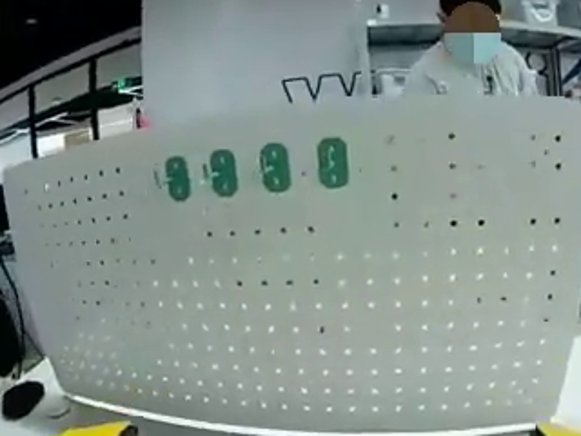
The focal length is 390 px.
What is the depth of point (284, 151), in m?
0.332
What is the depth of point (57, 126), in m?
3.478
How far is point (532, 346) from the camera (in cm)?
35.2
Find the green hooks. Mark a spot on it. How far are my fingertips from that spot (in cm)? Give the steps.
Where the fingertips would meet: pixel (358, 409), depth ≈ 12.8 cm
Green hooks: pixel (278, 168), depth ≈ 33.7 cm
Ahead = object depth − fingertip depth = 33.7 − 12.8 = 20.9 cm
Right of the fingertips ≈ -5.4 cm
Down from the fingertips ≈ -13.1 cm
Distance = √(ahead² + right² + down²) = √(20.9² + (-5.4)² + (-13.1)²) = 25.3 cm
